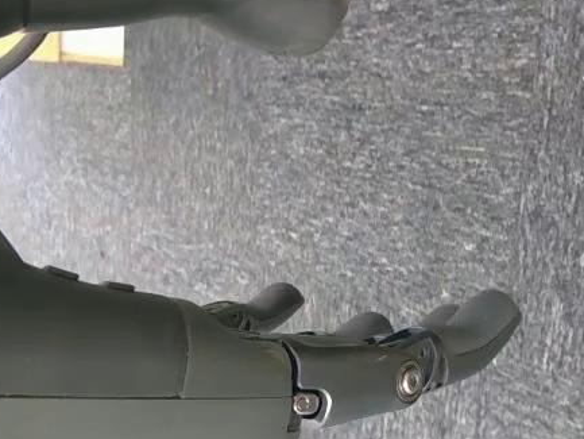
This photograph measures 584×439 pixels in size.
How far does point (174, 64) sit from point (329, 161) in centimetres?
53.5

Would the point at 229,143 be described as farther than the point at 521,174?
Yes

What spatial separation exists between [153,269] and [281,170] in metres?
0.600

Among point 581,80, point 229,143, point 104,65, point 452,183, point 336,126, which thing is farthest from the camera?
point 104,65

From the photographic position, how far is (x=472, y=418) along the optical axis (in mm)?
745

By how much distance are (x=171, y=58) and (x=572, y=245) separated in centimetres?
94.6

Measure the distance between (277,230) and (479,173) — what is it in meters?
0.433

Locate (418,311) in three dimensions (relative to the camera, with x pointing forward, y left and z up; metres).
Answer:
(0.791, -0.170, -0.122)

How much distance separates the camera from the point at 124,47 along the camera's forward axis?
1.476 metres

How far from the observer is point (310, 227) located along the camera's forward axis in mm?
962

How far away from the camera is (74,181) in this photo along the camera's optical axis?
185.2cm

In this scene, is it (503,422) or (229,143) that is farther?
(229,143)

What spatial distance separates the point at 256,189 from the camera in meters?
1.077

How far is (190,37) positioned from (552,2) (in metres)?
0.785

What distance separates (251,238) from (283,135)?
8.41 inches

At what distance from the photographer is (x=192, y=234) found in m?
1.301

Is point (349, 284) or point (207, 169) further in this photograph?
point (207, 169)

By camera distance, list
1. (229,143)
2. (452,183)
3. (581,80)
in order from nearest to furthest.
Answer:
(581,80), (452,183), (229,143)

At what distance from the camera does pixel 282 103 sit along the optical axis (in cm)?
99.6

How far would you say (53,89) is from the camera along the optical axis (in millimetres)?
1920

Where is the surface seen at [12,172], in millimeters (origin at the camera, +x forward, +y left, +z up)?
(2410, 1049, 178)

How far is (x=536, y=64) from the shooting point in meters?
0.621

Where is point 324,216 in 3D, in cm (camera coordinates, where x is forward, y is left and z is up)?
(93.4, -5.2, 0.4)
